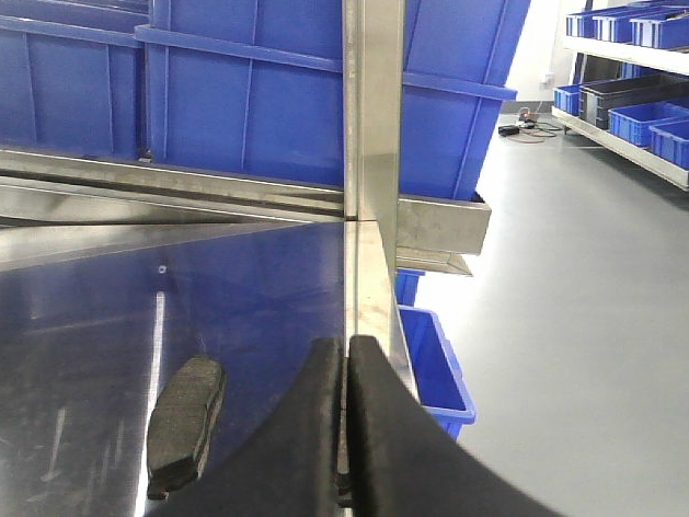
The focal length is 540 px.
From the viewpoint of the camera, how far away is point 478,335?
1829 millimetres

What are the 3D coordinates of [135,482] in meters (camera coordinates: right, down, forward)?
(-0.114, 0.122, 0.300)

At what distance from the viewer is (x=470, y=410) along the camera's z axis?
3.102ft

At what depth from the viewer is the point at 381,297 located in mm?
483

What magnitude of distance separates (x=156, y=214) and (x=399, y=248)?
320mm

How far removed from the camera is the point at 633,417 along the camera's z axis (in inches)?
58.40

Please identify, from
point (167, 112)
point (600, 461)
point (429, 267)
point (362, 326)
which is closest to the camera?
point (362, 326)

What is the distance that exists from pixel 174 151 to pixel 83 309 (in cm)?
30.0

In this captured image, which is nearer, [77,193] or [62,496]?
[62,496]

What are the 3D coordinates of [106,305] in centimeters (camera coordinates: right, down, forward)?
(-20.4, 4.0, 46.9)

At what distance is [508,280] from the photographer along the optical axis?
2.165 m

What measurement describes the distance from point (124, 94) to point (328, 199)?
0.302 meters

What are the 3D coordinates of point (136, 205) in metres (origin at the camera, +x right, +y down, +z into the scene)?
(-0.244, -0.063, 0.635)

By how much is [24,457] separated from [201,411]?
0.327ft

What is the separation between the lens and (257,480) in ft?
0.225

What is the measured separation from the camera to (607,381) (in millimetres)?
1617

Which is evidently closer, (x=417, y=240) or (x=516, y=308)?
(x=417, y=240)

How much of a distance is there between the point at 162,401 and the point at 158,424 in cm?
2.1

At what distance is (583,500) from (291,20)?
1198 mm

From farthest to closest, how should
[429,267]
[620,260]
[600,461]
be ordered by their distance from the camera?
[620,260] > [600,461] > [429,267]

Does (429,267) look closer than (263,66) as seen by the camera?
No

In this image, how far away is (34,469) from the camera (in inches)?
12.07

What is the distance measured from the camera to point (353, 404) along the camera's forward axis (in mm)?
99
